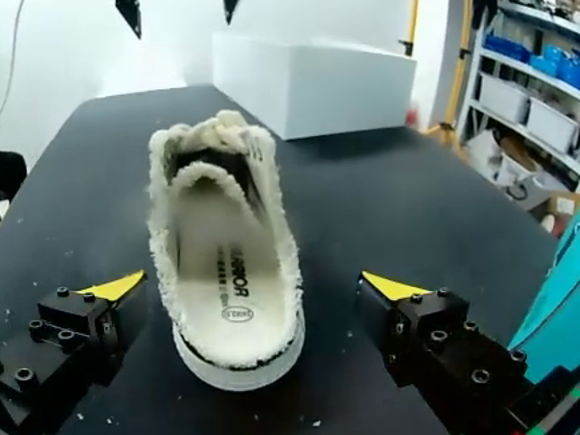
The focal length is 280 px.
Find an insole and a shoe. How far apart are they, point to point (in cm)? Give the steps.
Insole: pixel (235, 299), depth ≈ 14.8 cm
Shoe: pixel (211, 179), depth ≈ 17.5 cm
Offset across the image ≈ 6.9 cm
Depth offset = 17.5 - 14.8 = 2.7 cm
Distance = √(offset across the image² + depth offset²) = √(6.9² + 2.7²) = 7.4 cm
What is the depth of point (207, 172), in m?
0.166
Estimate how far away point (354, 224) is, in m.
0.256
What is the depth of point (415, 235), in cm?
24.2
